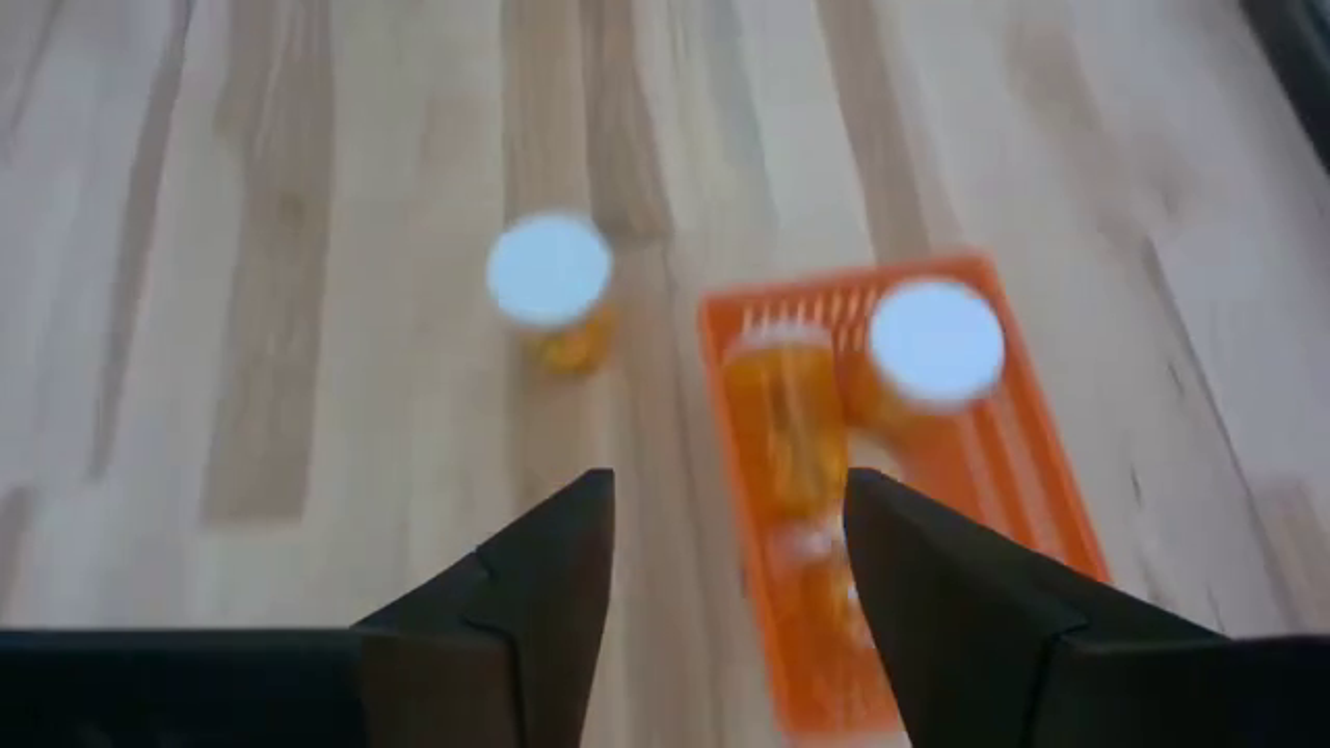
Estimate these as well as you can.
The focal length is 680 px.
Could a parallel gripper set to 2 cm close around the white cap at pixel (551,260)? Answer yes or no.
no
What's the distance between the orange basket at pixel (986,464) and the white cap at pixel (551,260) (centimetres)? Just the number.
18.2
